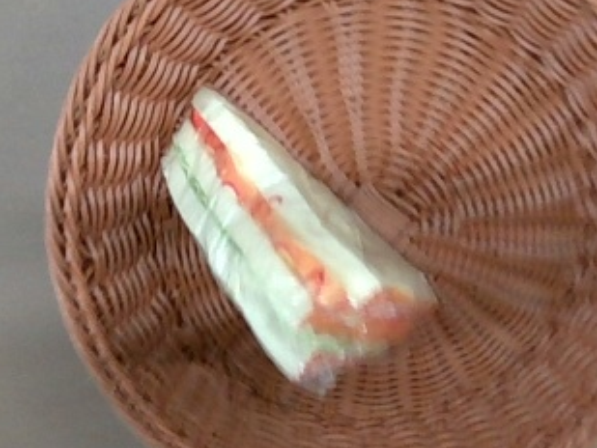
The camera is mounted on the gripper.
Not the pixel distance, the real one: how far is the sandwich near (288,244) from the spot at pixel (358,211)? Roughly is fine. Write numbers in words.
Nine centimetres
Based on this photo, what's the distance between the spot at pixel (0,155) and the basket near (555,29)? Roughly is fine. Write numbers in words.
Twenty-eight centimetres
Does the sandwich near (288,244) lie beyond 60 centimetres of the camera? Yes or no?
No
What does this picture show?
It shows a sandwich in clear wrapping lying in a round brown woven basket.
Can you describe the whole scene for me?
A round, reddish-brown woven basket fills most of the view, with a plain grey surface visible at the left. Inside it lies a sandwich in clear wrapping, with pale bread and orange-red and green fillings. The picture is a little blurry.
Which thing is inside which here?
The wrapped sandwich is in the woven basket.
How far is the spot at pixel (103,145) from where the picture was taken? Roughly is fine. Write numbers in words.
Thirty-four centimetres
